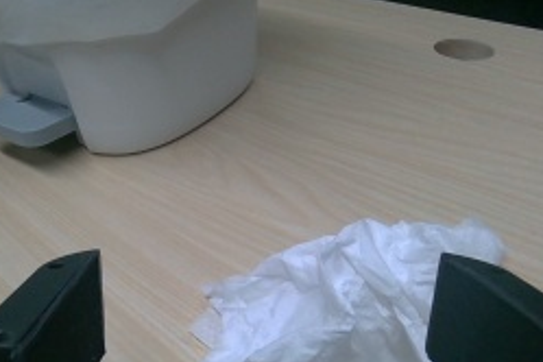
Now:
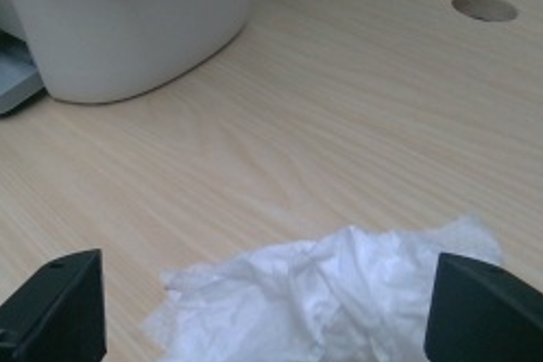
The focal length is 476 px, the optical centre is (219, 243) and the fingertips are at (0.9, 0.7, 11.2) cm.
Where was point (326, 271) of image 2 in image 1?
[349, 254]
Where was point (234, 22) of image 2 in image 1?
[244, 77]
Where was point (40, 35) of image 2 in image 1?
[79, 94]
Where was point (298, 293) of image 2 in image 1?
[328, 275]
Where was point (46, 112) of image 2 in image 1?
[86, 164]
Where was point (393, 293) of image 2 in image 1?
[408, 267]
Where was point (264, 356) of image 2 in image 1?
[304, 330]
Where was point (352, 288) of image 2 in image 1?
[373, 266]
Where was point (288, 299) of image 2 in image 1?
[319, 286]
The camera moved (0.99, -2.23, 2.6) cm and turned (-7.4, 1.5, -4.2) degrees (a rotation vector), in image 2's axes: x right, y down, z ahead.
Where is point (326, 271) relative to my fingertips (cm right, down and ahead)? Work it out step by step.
Same point in image 1: (349, 254)
Lens distortion: small
Without the rotation = (349, 254) rotated by (7.4, -1.5, 4.2) degrees = (337, 202)
Disparity in y = 202 - 271 = -69 px
Pixels from centre = 202 - 243 = -41 px
Depth = (focal length * move down - pixels from centre * move ahead) / disparity = (476 * (-2.23) - (-41) * 2.6) / (-69) = (-1061.48 - (-106.6)) / (-69) = -954.88 / (-69) = 13.8 cm
Right of the camera = (x - centre x) * depth / focal length = (326 - 219) * 13.8 / 476 = 3.1 cm
Down from the camera = (y - centre y) * depth / focal length = (271 - 243) * 13.8 / 476 = 0.8 cm
From the fingertips = (right, down, depth) - fingertips = (3.1, 0.8, 13.8) - (0.9, 0.7, 11.2) = (2.2, 0.1, 2.6) cm
Between the fingers? no
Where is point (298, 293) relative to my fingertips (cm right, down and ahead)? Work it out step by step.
Same point in image 1: (328, 275)
Lens distortion: small
Without the rotation = (328, 275) rotated by (7.4, -1.5, 4.2) degrees = (314, 221)
Disparity in y = 221 - 293 = -72 px
Pixels from centre = 221 - 243 = -22 px
Depth = (focal length * move down - pixels from centre * move ahead) / disparity = (476 * (-2.23) - (-22) * 2.6) / (-72) = (-1061.48 - (-57.2)) / (-72) = -1004.28 / (-72) = 13.9 cm
Right of the camera = (x - centre x) * depth / focal length = (298 - 219) * 13.9 / 476 = 2.3 cm
Down from the camera = (y - centre y) * depth / focal length = (293 - 243) * 13.9 / 476 = 1.5 cm
From the fingertips = (right, down, depth) - fingertips = (2.3, 1.5, 13.9) - (0.9, 0.7, 11.2) = (1.4, 0.8, 2.7) cm
Between the fingers? no
